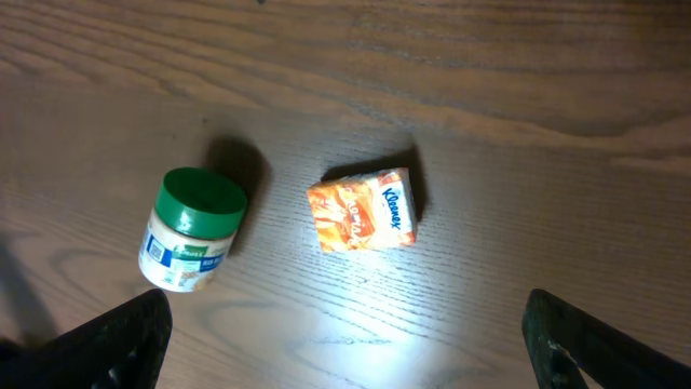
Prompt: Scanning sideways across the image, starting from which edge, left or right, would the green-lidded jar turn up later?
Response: Right

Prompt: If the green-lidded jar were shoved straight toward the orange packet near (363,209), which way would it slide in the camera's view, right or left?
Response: Right

